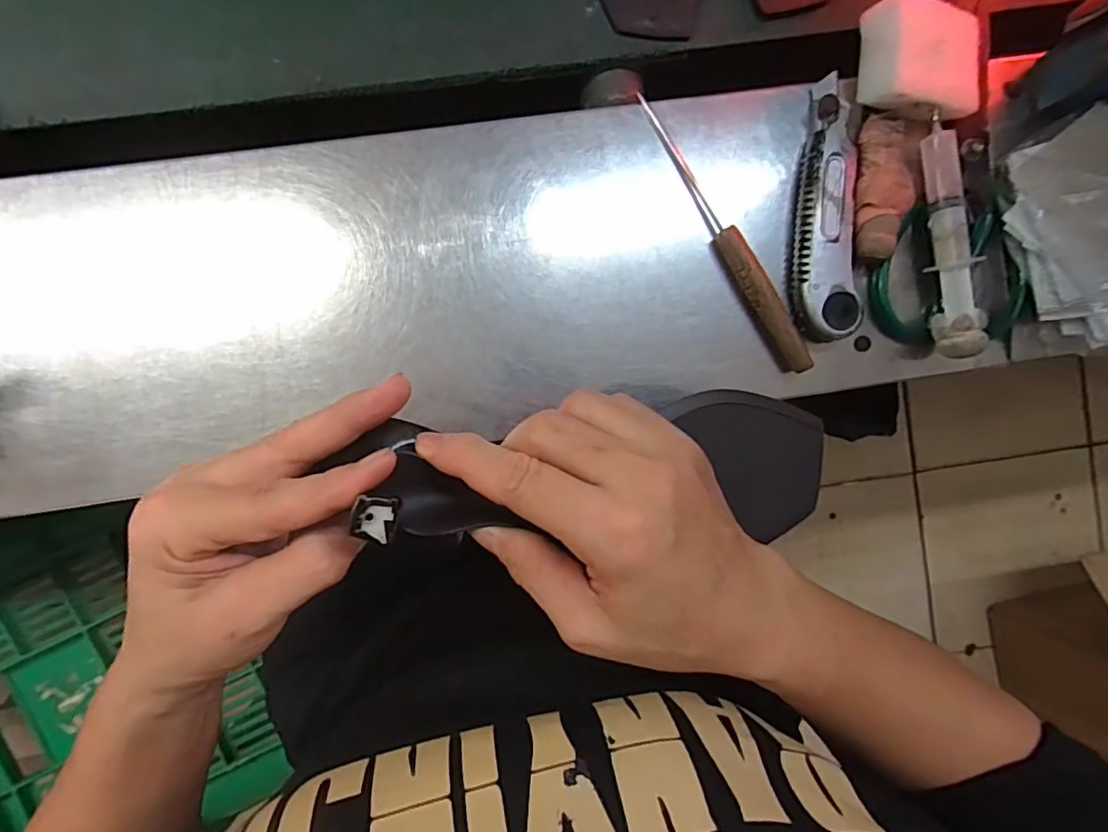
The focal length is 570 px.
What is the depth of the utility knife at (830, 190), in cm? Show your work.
Edges: (822, 78), (825, 342)
Real span parallel to the image plane ≈ 16.5 cm
Apparent span = √((825 − 822)² + (342 − 78)²) = 264 px
Distance = focal length × real span ÷ apparent span = 570 × 16.5 ÷ 264 = 35.6 cm
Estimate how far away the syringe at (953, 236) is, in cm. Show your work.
Edges: (932, 114), (971, 356)
Real span parallel to the image plane ≈ 15.4 cm
Apparent span = √((971 − 932)² + (356 − 114)²) = 245 px
Distance = focal length × real span ÷ apparent span = 570 × 15.4 ÷ 245 = 35.8 cm
